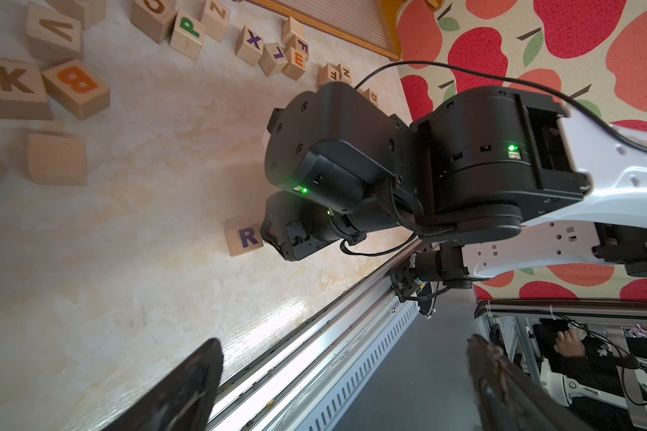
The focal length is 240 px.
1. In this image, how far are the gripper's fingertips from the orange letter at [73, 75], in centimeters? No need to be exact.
It measures 30 cm.
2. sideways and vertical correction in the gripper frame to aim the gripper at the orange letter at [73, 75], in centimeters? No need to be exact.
Move the gripper 23 cm left and 9 cm up.
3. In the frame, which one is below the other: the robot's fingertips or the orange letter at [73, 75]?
The robot's fingertips appear below the orange letter at [73, 75] in the frame.
